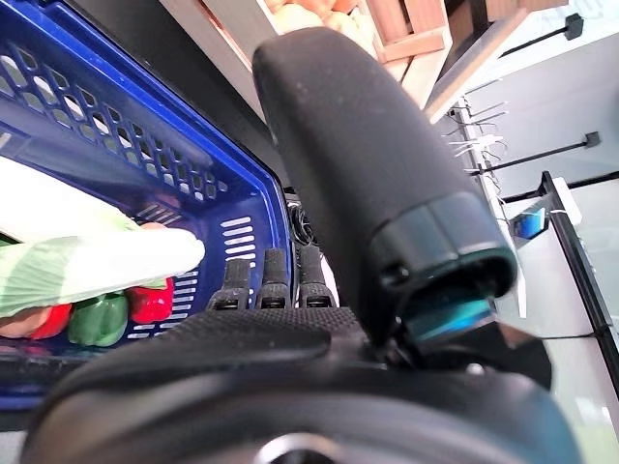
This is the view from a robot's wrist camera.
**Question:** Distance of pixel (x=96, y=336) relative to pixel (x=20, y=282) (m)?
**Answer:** 0.135m.

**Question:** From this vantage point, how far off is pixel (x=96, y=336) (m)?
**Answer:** 0.388m.

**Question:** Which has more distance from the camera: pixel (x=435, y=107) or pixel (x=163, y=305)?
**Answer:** Pixel (x=435, y=107).

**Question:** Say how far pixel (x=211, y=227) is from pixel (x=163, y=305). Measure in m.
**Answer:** 0.139m.

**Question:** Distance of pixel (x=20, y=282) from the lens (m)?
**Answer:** 0.289m.

